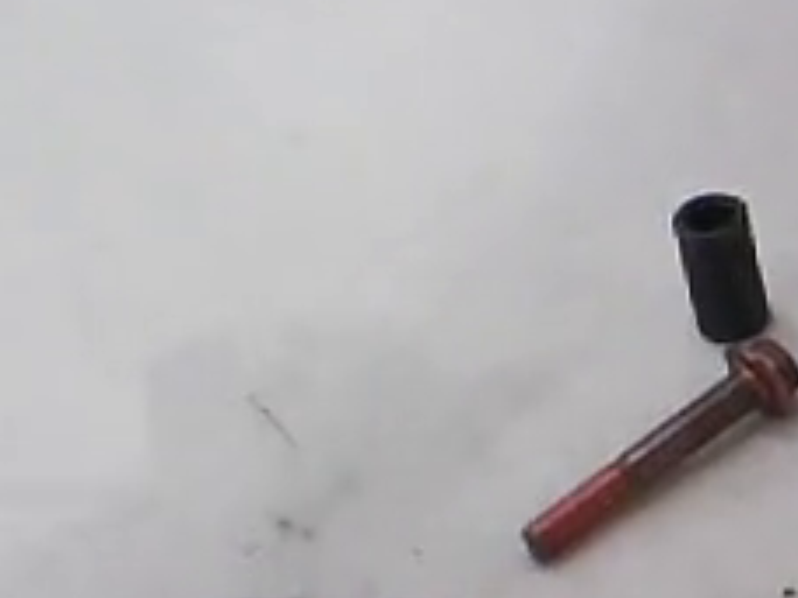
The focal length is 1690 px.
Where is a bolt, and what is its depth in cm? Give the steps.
Pixel: (768, 375)
Endpoints: (546, 562), (788, 355)
Span in pixels = √((788 - 546)² + (562 - 355)²) = 318 px
Real span ≈ 7.3 cm
Depth = focal length · real span / span in pixels = 1690 · 7.3 / 318 = 38.8 cm
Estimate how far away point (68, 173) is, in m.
0.57
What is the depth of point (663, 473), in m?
0.39
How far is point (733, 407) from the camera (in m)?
0.39
